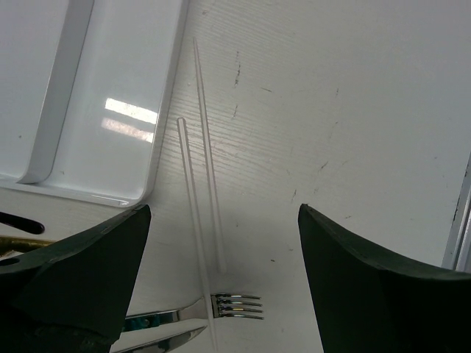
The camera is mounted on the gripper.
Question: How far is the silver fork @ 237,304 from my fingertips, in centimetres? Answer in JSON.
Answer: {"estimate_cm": 18}

